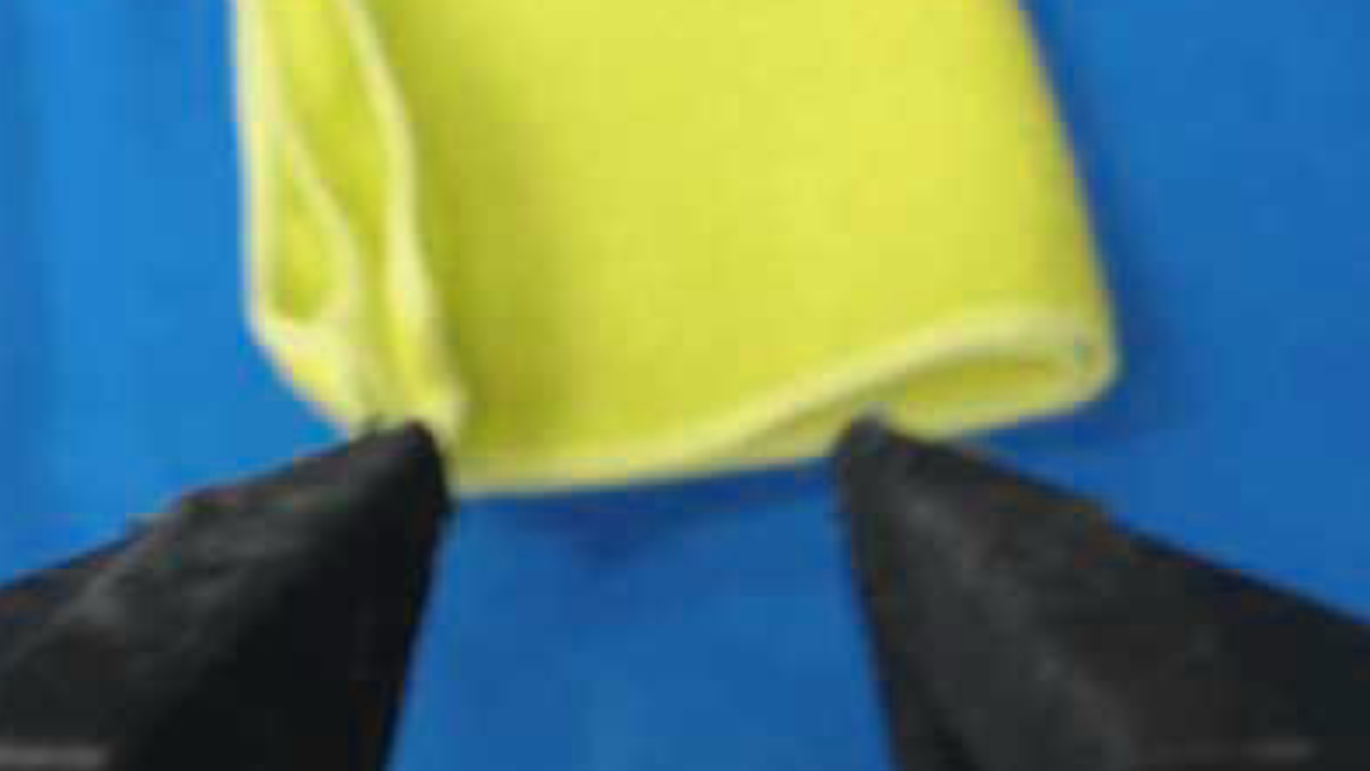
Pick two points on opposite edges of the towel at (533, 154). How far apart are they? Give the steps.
Physical size ≈ 14.5 cm
Opposite edges: (245, 200), (1043, 73)
Size in pixels = √((1043 - 245)² + (200 - 73)²) = 808 px
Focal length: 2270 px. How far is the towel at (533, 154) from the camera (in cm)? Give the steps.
Distance = focal length · physical size / size in pixels = 2270 · 14.5 / 808 = 40.7 cm
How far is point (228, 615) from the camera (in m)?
0.107
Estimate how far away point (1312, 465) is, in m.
0.368
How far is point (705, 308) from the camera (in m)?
0.383
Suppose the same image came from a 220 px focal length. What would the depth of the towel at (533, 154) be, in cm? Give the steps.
Distance = focal length · physical size / size in pixels = 220 · 14.5 / 808 = 3.9 cm
